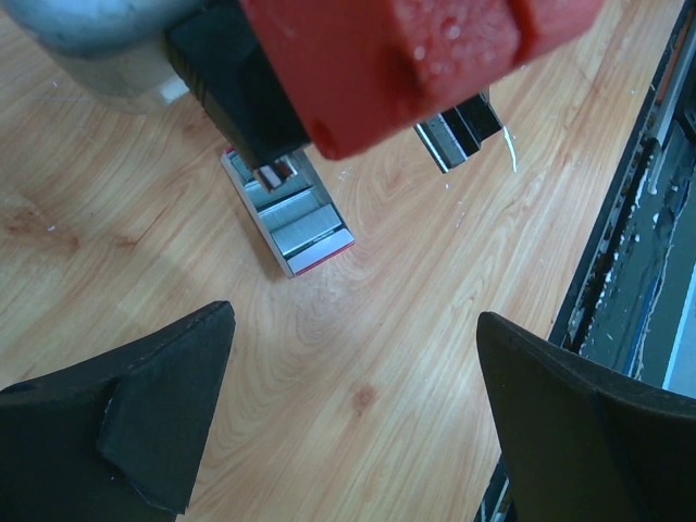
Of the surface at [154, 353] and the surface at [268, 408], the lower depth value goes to the surface at [154, 353].
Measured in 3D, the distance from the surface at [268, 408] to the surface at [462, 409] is 12.9 centimetres.
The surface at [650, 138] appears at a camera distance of 42.6 centimetres.
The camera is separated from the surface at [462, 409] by 26.8 centimetres.
